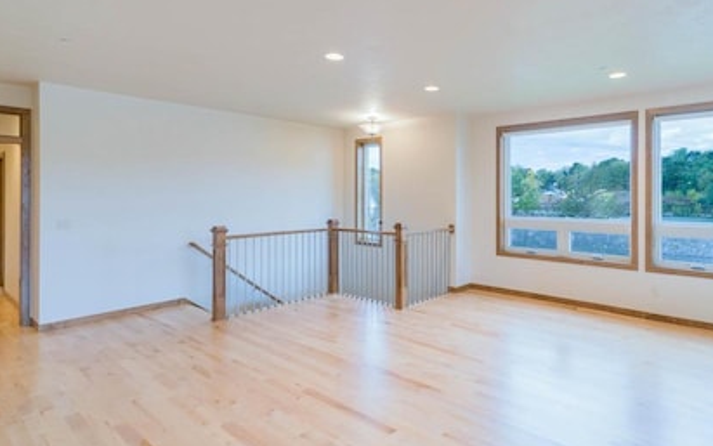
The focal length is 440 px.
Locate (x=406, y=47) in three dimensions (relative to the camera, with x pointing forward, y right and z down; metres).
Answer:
(3.54, 0.43, -1.47)

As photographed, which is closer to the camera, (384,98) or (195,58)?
(195,58)

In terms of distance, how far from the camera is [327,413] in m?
3.22

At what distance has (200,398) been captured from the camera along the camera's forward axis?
3.62 metres

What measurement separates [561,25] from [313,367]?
11.3 feet

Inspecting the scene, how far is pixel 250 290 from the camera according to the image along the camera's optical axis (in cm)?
733

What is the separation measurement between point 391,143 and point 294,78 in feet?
9.90

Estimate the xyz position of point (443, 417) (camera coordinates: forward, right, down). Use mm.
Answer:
(3038, 614, 1308)

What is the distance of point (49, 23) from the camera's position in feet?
11.3

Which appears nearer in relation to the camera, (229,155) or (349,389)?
(349,389)

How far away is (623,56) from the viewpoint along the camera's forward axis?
3.42m

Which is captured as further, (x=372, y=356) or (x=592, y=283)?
(x=592, y=283)

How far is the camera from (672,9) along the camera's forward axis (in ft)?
8.10

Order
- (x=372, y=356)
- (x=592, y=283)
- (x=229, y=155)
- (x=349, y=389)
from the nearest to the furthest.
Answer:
(x=349, y=389), (x=372, y=356), (x=592, y=283), (x=229, y=155)

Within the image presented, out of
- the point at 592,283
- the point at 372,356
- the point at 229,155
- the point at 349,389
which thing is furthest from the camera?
the point at 229,155

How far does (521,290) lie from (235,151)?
15.5ft

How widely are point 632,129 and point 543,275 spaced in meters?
2.25

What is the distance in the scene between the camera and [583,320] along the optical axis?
4931 mm

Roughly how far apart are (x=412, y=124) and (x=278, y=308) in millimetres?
3487

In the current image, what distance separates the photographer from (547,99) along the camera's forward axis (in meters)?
5.22

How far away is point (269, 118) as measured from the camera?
730 cm

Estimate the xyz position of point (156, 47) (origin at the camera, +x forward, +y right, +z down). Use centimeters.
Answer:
(388, -162, -148)

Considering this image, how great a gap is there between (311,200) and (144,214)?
270 cm
